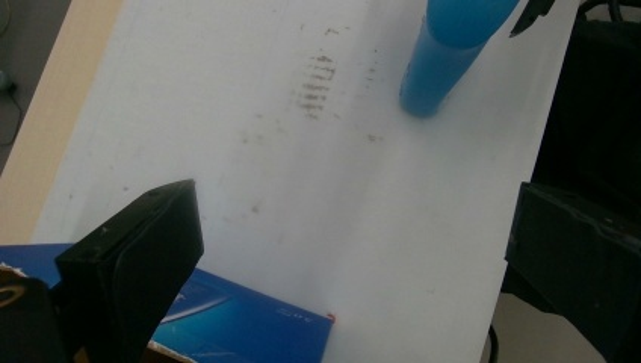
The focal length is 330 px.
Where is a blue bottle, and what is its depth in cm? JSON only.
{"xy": [461, 21], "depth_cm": 19.1}
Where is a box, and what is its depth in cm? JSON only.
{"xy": [226, 325], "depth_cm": 24.2}
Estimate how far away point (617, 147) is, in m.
0.411
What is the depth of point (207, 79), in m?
0.375
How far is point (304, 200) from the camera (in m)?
0.345
